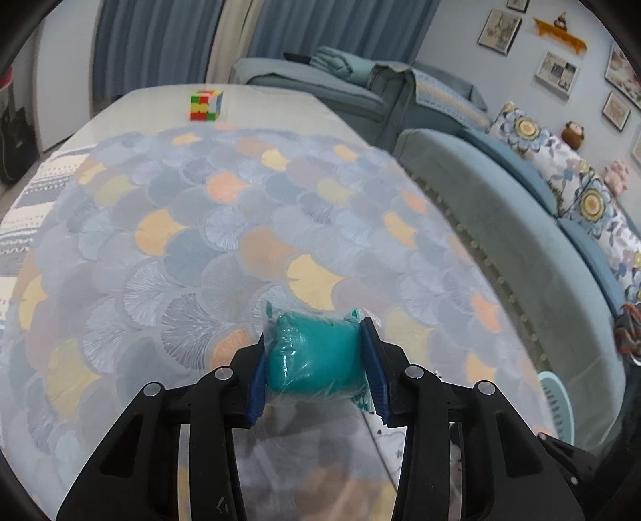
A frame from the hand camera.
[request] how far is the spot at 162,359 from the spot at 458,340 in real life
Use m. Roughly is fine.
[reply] roughly 0.25 m
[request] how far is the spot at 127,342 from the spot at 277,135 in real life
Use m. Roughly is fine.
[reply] roughly 0.36 m
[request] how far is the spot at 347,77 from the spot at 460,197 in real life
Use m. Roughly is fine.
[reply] roughly 0.89 m
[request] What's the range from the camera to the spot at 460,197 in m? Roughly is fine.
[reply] About 0.80 m from the camera.
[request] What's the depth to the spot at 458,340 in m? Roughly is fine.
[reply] Its depth is about 0.20 m.
